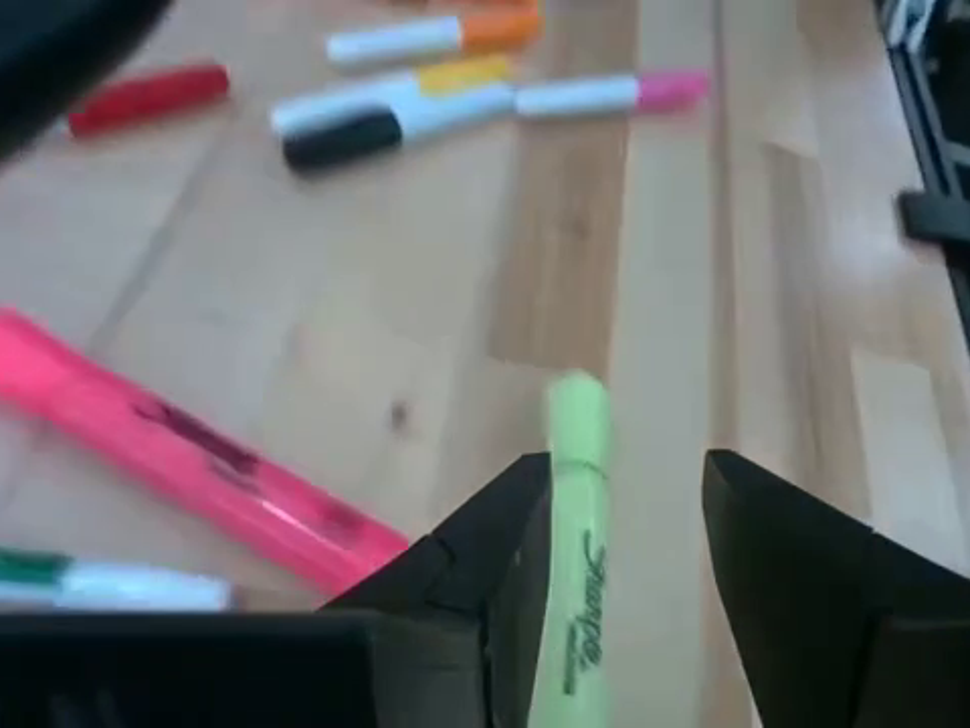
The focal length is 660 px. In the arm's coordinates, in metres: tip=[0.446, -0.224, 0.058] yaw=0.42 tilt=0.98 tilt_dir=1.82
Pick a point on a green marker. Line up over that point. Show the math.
Green marker: pixel (580, 405)
Spot straight below the gripper: (569, 572)
Gap right in the image ≈ 0.003 m
Gap up in the image ≈ 0.043 m
Image right, in the arm's axes = (cos(yaw), sin(yaw)) = (cos(0.42), sin(0.42)) = (0.913, 0.408)
Image up, in the arm's axes = (-sin(yaw), cos(yaw)) = (-0.408, 0.913)
Move = gap right × image right + gap up × image up = 0.003 × (0.913, 0.408) + 0.043 × (-0.408, 0.913) = (-0.015, 0.040) m
Goal = tip + move = (0.446, -0.224) + (-0.015, 0.040) = (0.431, -0.184) m
Length of the move = √((-0.015)² + 0.040²) = 0.043 m
Lined up to begin with (within 0.02 m)? 0.043 ≥ 0.02, so no
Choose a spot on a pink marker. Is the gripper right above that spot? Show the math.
Pink marker: pixel (671, 89)
Spot straight below the gripper: (569, 572)
Gap right in the image ≈ 0.043 m
Gap up in the image ≈ 0.201 m
Image right, in the arm's axes = (cos(yaw), sin(yaw)) = (cos(0.42), sin(0.42)) = (0.913, 0.408)
Image up, in the arm's axes = (-sin(yaw), cos(yaw)) = (-0.408, 0.913)
Move = gap right × image right + gap up × image up = 0.043 × (0.913, 0.408) + 0.201 × (-0.408, 0.913) = (-0.043, 0.201) m
Goal = tip + move = (0.446, -0.224) + (-0.043, 0.201) = (0.403, -0.023) m
Length of the move = √((-0.043)² + 0.201²) = 0.206 m
Lined up (within 0.02 m)? 0.206 ≥ 0.02, so no
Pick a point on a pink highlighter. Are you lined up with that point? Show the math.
Pink highlighter: pixel (7, 356)
Spot straight below the gripper: (569, 572)
Gap right in the image ≈ -0.126 m
Gap up in the image ≈ 0.035 m
Image right, in the arm's axes = (cos(yaw), sin(yaw)) = (cos(0.42), sin(0.42)) = (0.913, 0.408)
Image up, in the arm's axes = (-sin(yaw), cos(yaw)) = (-0.408, 0.913)
Move = gap right × image right + gap up × image up = -0.126 × (0.913, 0.408) + 0.035 × (-0.408, 0.913) = (-0.129, -0.019) m
Goal = tip + move = (0.446, -0.224) + (-0.129, -0.019) = (0.317, -0.243) m
Length of the move = √((-0.129)² + (-0.019)²) = 0.130 m
Lined up (within 0.02 m)? 0.130 ≥ 0.02, so no
